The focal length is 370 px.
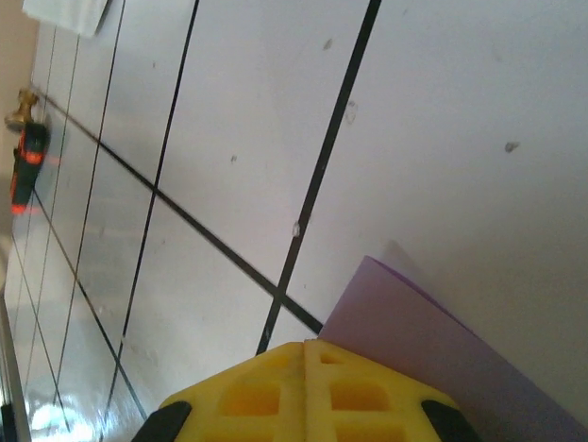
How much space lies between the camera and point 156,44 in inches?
7.40

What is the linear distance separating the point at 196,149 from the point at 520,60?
11.7 cm

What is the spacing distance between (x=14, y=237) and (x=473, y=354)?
0.59 metres

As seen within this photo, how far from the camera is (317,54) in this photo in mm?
106

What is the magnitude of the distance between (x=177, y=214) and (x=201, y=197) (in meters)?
0.02

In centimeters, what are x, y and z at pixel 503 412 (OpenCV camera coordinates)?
(3.8, 3.5, 6.7)

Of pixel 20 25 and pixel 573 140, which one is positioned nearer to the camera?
pixel 573 140

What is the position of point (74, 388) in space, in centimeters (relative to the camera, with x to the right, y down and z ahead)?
(-15.6, 11.8, 26.0)

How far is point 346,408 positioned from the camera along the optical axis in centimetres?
7.2

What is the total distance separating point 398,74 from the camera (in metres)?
0.09

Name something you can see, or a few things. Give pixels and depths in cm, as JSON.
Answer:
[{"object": "paper", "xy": [446, 352], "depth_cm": 7.4}]

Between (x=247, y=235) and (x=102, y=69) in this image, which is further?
(x=102, y=69)

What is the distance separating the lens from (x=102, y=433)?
0.21m

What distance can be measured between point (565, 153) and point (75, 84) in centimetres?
34.5

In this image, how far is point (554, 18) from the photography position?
6.5 centimetres

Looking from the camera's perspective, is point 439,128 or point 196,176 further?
point 196,176

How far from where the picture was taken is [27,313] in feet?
1.30

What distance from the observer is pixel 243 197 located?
0.13 metres
